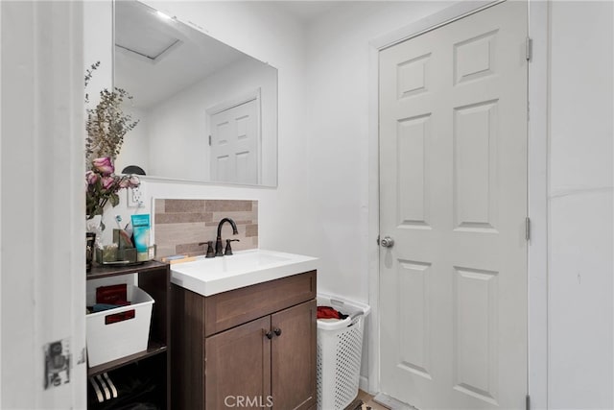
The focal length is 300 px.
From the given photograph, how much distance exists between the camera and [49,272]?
375mm

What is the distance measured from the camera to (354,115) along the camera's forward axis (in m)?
2.00

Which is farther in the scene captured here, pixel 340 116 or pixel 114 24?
pixel 340 116

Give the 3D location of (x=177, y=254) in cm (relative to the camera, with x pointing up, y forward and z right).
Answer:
(-26, 157, -67)

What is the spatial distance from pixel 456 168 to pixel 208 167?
1.35 m

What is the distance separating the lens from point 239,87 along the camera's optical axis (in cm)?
185

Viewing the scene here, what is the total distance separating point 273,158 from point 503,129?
1303 millimetres

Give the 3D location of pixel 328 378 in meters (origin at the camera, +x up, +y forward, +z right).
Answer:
(-0.95, 1.66, 0.12)

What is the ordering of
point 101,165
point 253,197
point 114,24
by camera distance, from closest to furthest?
1. point 101,165
2. point 114,24
3. point 253,197

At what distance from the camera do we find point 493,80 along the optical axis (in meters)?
1.49

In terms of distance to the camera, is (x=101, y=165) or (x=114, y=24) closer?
(x=101, y=165)

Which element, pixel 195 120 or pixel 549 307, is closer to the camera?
pixel 549 307

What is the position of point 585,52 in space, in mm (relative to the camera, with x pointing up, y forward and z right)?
(611, 1217, 1117)

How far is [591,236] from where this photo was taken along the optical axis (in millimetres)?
1214

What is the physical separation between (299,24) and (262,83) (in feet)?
2.17

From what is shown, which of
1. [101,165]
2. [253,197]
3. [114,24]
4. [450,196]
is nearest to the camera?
[101,165]

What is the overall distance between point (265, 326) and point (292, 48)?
1.87 meters

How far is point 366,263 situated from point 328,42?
1.55 metres

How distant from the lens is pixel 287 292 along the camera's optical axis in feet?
4.80

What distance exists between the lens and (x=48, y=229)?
37 cm

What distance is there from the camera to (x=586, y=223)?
4.02 ft

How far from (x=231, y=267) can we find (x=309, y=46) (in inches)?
66.8

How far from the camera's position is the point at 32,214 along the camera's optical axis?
361mm
